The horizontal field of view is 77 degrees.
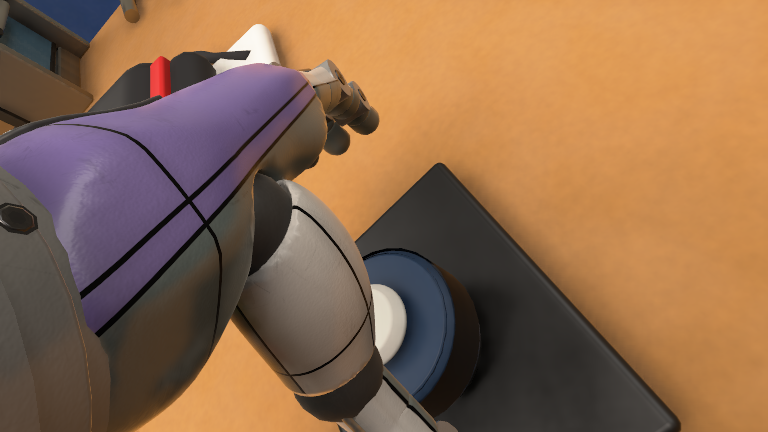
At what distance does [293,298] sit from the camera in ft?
0.298

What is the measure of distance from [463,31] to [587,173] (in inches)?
5.77

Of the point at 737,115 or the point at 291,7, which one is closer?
the point at 737,115

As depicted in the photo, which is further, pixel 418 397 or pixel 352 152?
pixel 352 152

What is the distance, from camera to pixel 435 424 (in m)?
0.122

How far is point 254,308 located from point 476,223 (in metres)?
0.169

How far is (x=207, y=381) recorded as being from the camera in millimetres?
339

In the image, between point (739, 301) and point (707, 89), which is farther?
point (707, 89)

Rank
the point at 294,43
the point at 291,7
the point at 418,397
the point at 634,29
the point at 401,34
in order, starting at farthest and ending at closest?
the point at 291,7 → the point at 294,43 → the point at 401,34 → the point at 634,29 → the point at 418,397

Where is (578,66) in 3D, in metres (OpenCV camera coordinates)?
(0.107, -0.083, 0.266)

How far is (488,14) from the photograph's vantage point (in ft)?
1.056

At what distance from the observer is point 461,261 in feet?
0.787

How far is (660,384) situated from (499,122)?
6.22 inches

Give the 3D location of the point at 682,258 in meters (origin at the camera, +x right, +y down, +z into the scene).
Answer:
(0.124, 0.018, 0.200)

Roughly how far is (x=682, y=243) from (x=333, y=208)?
20.9 centimetres

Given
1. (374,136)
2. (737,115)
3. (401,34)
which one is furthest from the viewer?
(401,34)

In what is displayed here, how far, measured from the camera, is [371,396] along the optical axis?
0.368ft

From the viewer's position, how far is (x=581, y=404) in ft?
0.607

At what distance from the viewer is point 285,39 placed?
18.45 inches

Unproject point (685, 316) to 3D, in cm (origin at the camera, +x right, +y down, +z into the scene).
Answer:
(12.0, 4.0, 19.2)

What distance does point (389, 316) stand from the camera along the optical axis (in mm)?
187

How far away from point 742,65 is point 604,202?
3.32 inches

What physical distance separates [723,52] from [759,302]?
0.387 ft
